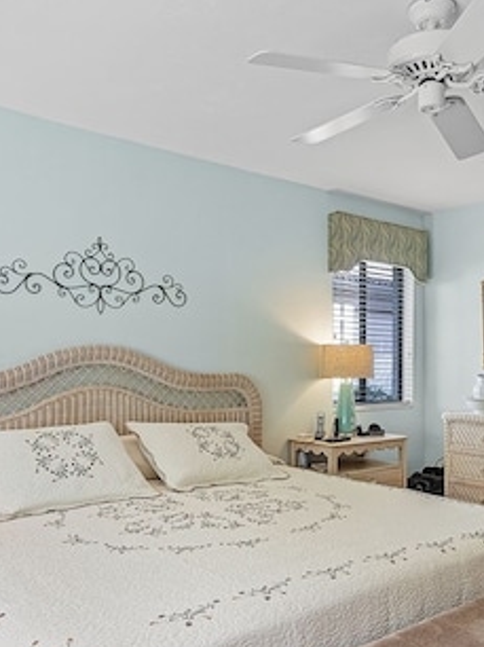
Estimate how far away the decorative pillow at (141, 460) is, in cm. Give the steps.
Opposite edges: (125, 434), (152, 481)
Actual span ≈ 27.3 cm
Span in the image = √((152 − 125)² + (481 − 434)²) = 54 px
Focal length ≈ 630 px
Depth = focal length × actual span / span in the image = 630 × 27.3 / 54 = 318.5 cm
